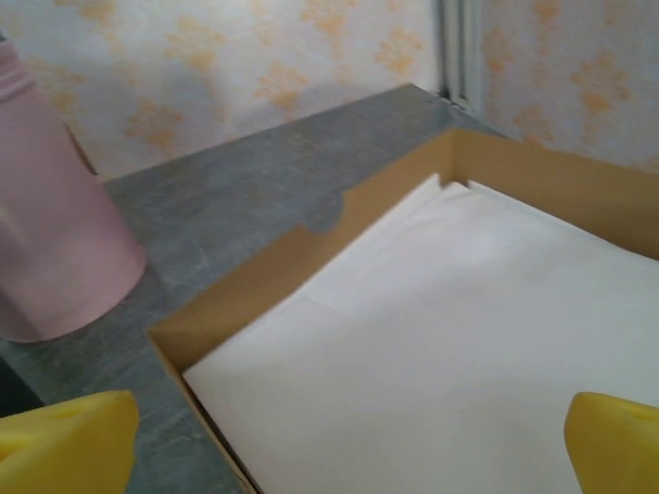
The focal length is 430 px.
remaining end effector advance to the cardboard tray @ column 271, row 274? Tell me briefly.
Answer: 114 mm more.
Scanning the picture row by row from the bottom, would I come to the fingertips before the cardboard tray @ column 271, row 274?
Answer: Yes.
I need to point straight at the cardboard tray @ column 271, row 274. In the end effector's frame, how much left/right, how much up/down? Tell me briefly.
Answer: Shift 40 mm to the left and 28 mm down.
